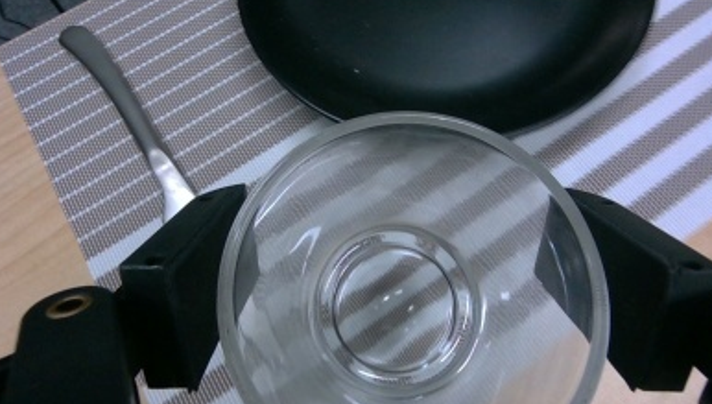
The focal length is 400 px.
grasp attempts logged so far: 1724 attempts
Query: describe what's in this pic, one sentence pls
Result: A clear glass bowl sits between two black gripper fingers over a striped placemat, with a round black dish and a utensil with a grey handle nearby.
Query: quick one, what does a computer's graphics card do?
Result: It renders images and video for display and can speed up parallel computations.
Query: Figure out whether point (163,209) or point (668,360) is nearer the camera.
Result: point (668,360)
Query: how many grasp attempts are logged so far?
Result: 1724 attempts
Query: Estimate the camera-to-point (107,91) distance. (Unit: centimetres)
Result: 22.0 cm
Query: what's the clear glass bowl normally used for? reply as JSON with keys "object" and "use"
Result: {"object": "clear glass bowl", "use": "holding or serving food"}
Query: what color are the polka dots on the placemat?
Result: No polka dots, it's striped
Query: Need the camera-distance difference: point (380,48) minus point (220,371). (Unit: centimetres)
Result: 3.2 cm
